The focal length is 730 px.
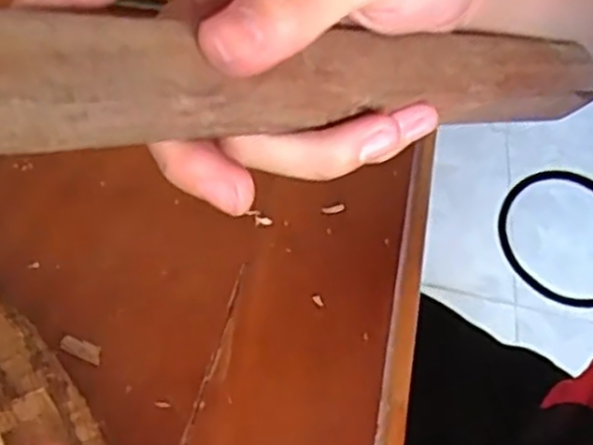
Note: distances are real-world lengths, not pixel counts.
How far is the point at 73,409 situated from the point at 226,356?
8.2 cm

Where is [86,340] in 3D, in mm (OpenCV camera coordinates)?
(-82, 46, 275)

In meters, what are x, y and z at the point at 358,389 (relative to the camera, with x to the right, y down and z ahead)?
(0.023, 0.065, 0.284)

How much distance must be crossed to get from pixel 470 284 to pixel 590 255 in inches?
8.27

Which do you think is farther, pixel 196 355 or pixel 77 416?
pixel 196 355

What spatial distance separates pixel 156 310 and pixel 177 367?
3.0 centimetres

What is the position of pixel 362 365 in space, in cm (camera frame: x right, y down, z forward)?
(2.6, 5.7, 29.3)

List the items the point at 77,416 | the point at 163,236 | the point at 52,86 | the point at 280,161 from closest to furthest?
the point at 52,86 < the point at 77,416 < the point at 280,161 < the point at 163,236

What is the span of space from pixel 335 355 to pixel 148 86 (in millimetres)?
154

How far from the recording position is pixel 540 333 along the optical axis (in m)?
1.273

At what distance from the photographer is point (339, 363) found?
0.291 meters

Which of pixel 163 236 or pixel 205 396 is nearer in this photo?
pixel 205 396

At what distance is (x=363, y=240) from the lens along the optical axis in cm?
34.0

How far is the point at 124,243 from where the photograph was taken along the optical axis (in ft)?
1.019

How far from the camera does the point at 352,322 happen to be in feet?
1.009

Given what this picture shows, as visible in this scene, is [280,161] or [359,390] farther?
[359,390]

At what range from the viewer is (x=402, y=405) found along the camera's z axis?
0.287m

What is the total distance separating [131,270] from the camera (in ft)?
1.001

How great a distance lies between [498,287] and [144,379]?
1.145m

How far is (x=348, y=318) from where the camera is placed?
0.309 metres

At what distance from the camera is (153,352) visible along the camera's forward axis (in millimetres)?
279

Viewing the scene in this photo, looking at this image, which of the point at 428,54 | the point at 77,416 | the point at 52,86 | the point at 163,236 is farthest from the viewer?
the point at 163,236

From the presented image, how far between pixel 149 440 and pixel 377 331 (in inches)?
4.19
